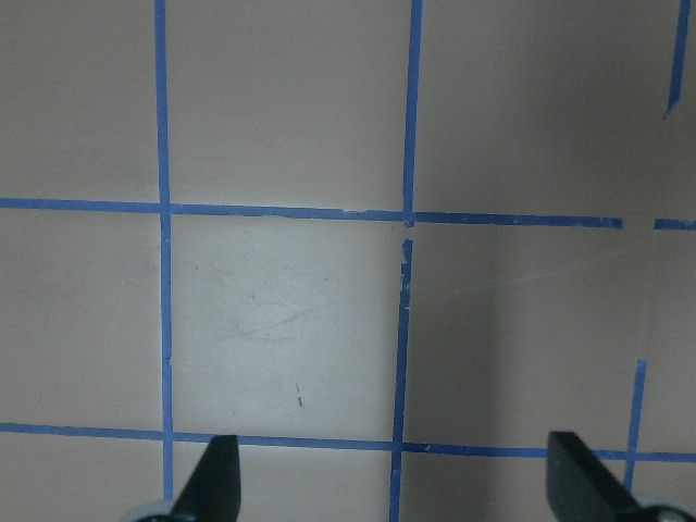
Prompt: Tell me how far into the scene pixel (173, 401) sits, measured from the camera. Round it.
Response: 52cm

Prompt: What's the camera's distance to pixel (362, 109)? Round it.
Response: 48cm

Prompt: what depth is pixel (52, 239) at
Round it.
Response: 50cm

Prompt: For this image, determine the depth of pixel (265, 359). Round it.
Response: 51cm

Prompt: Report the point-to-point distance between pixel (66, 436) and pixel (355, 158). Round it.
Response: 42cm

Prompt: Find the distance between pixel (173, 401) and pixel (362, 109). Round it.
Response: 35cm

